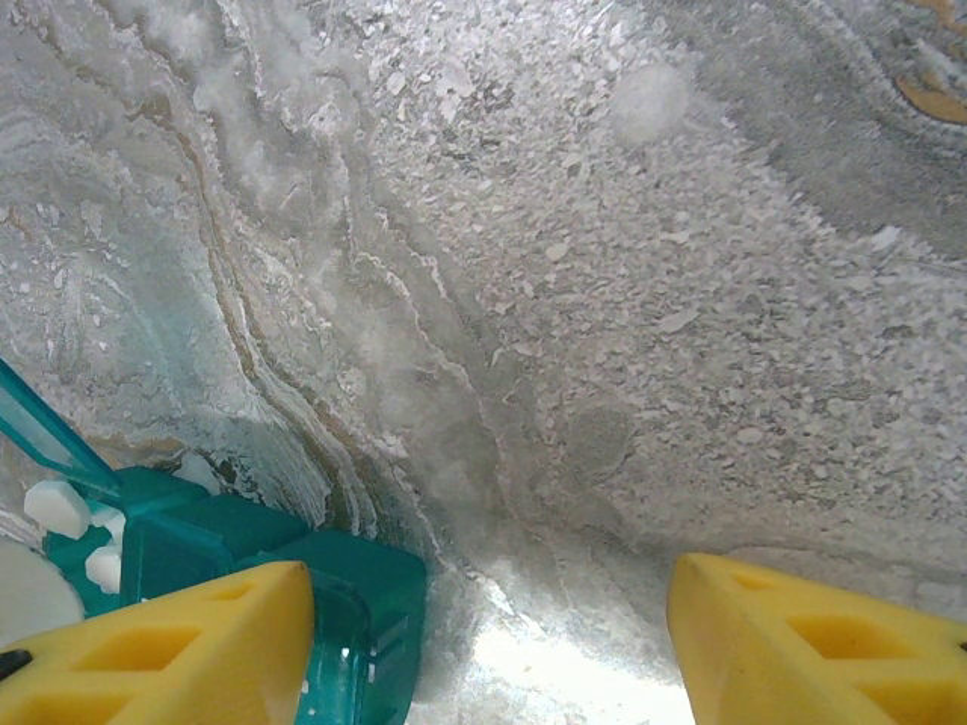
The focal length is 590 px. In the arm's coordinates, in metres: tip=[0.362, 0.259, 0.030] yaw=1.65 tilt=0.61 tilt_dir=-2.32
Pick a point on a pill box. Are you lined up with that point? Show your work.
Pill box: pixel (363, 604)
Spot straight below the gripper: (523, 560)
Error right in the picture ≈ -0.019 m
Error up in the picture ≈ -0.003 m
Picture right, in the arm's axes = (cos(yaw), sin(yaw)) = (cos(1.65), sin(1.65)) = (-0.079, 0.997)
Picture up, in the arm's axes = (-sin(yaw), cos(yaw)) = (-0.997, -0.079)
Move = error right × picture right + error up × picture up = -0.019 × (-0.079, 0.997) + (-0.003) × (-0.997, -0.079) = (0.004, -0.019) m
New position = tip + move = (0.362, 0.259) + (0.004, -0.019) = (0.366, 0.240) m
Distance to move = √(0.004² + (-0.019)²) = 0.019 m
Lined up (within 0.02 m)? 0.019 < 0.02, so yes
